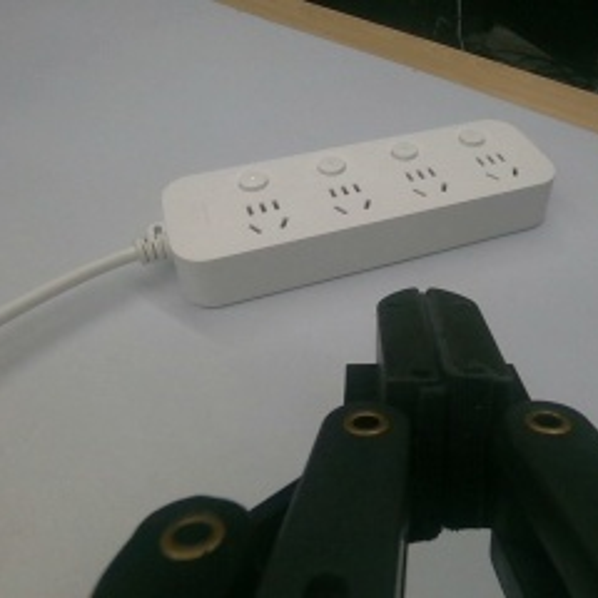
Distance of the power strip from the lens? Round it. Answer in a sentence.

Seen from the camera, the power strip lies at a depth of 27 cm.

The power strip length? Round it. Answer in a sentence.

The span of the power strip along its longest direction is 20 cm.

